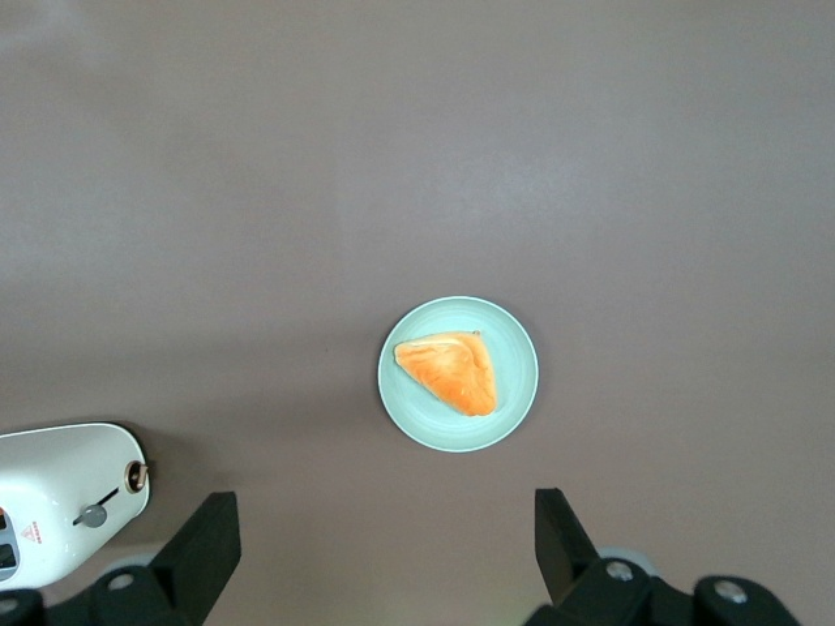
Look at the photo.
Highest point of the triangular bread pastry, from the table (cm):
4
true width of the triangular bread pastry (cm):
10
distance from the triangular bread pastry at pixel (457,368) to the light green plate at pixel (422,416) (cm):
9
